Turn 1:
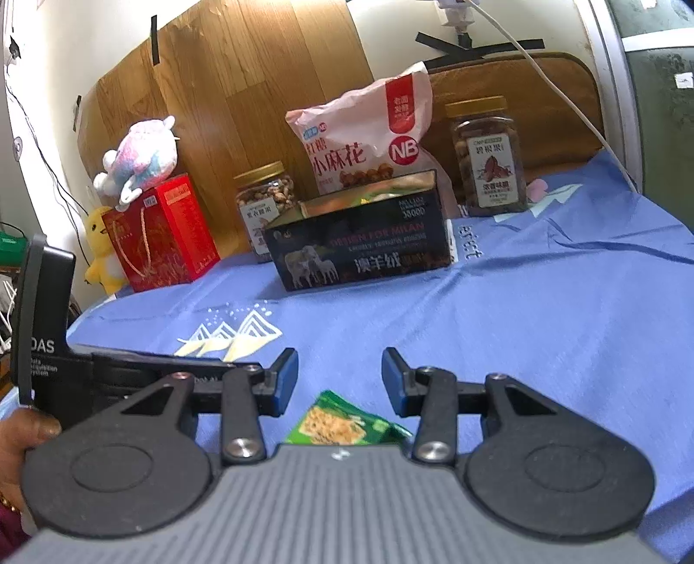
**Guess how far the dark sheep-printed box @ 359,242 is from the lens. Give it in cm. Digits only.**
33.3

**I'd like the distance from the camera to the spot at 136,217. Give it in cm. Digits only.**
51.2

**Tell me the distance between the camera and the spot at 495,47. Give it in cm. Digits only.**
36.8

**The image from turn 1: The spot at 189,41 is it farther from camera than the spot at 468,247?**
Yes.

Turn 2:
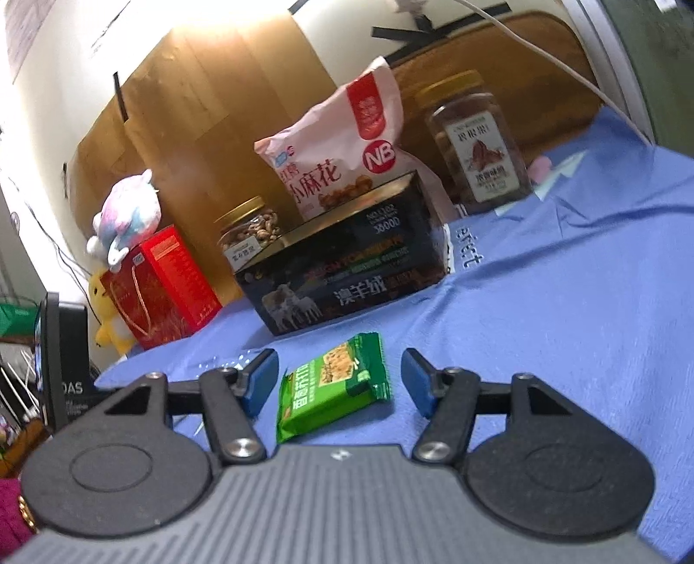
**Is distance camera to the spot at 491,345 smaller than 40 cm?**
Yes.

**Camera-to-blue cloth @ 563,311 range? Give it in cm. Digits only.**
15.0

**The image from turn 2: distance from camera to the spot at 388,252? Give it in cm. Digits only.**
26.3

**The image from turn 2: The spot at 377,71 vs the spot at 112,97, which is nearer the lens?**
spot at 377,71

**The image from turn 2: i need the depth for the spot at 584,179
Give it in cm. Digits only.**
23.7

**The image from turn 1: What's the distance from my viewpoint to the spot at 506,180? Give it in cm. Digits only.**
37.6

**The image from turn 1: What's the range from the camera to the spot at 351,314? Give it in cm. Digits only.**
28.9

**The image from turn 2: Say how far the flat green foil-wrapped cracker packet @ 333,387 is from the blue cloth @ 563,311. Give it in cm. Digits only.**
14.2

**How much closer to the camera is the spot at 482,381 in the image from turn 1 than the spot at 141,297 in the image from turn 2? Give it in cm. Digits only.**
34.9

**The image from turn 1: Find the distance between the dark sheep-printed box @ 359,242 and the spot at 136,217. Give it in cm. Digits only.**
45.2

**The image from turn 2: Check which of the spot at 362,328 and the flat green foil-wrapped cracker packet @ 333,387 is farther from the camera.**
spot at 362,328

